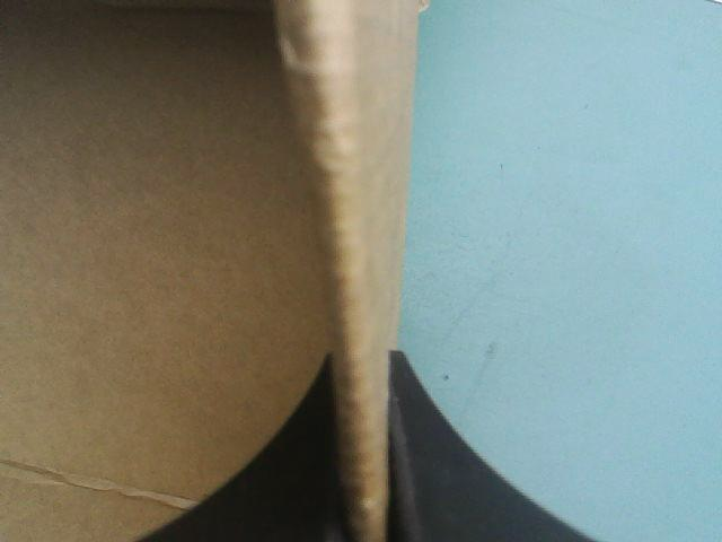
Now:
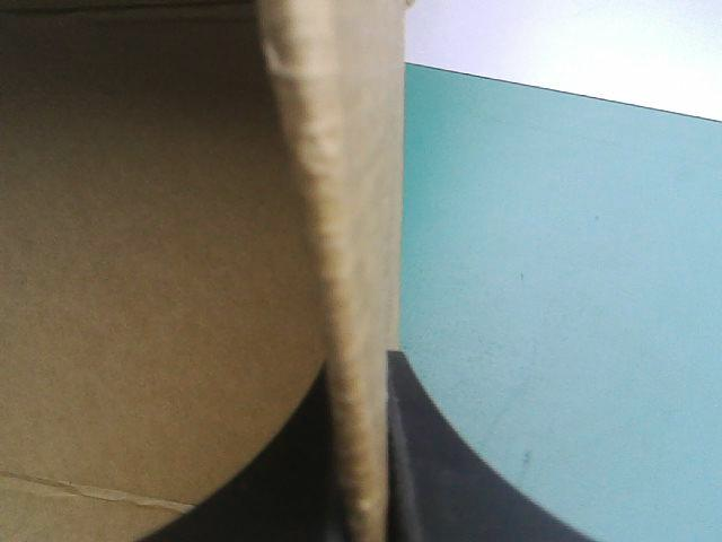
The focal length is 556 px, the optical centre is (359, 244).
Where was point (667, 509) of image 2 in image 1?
[624, 401]
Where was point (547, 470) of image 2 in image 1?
[510, 361]
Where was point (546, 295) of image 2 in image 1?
[525, 188]
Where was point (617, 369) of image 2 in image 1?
[590, 266]
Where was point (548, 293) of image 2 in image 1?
[527, 185]
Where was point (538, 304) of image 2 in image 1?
[516, 197]
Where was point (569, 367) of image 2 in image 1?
[541, 262]
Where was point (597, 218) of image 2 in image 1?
[586, 108]
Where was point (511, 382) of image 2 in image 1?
[481, 275]
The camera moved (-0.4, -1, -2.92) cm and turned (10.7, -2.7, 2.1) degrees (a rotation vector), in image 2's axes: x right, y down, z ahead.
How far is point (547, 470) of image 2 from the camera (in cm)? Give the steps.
In image 1: (510, 361)
Lens distortion: small
Without the rotation = (510, 361) rotated by (-10.7, 2.7, -2.1) degrees = (555, 471)
Parallax in x = 555 - 547 = 8 px, too small to triangulate
Depth: about 40.1 cm
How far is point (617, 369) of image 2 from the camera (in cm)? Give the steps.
In image 1: (590, 266)
Lens distortion: small
Without the rotation = (590, 266) rotated by (-10.7, 2.7, -2.1) degrees = (630, 364)
Parallax in x = 630 - 617 = 13 px
Pixels from centre = 630 - 359 = 271 px
Depth = (focal length * move right - pixels from centre * move ahead) / parallax = (556 * (-0.4) - 271 * (-2.92)) / 13 = (-222.4 - (-791.32)) / 13 = 568.92 / 13 = 43.8 cm
